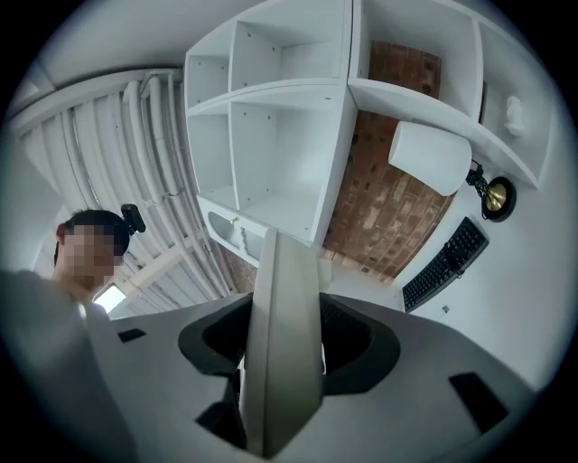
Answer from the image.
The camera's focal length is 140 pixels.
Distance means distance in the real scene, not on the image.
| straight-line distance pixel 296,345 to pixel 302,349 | 0.006 m. |
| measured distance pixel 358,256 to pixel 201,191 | 0.922 m. |
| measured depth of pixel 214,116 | 0.496 m. |
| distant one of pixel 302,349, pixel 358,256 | Pixel 358,256. |
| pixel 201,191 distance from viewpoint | 0.630 m. |
